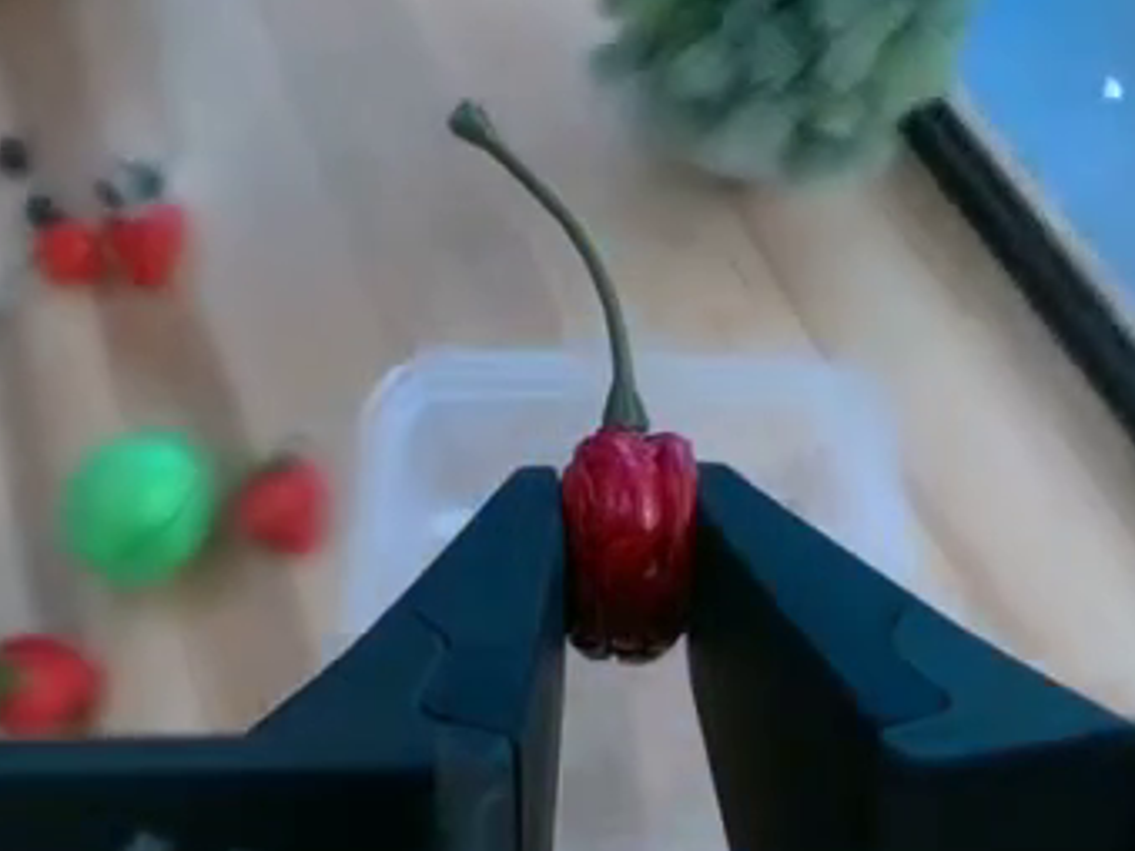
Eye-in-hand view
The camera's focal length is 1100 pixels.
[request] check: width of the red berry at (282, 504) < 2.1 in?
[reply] Yes
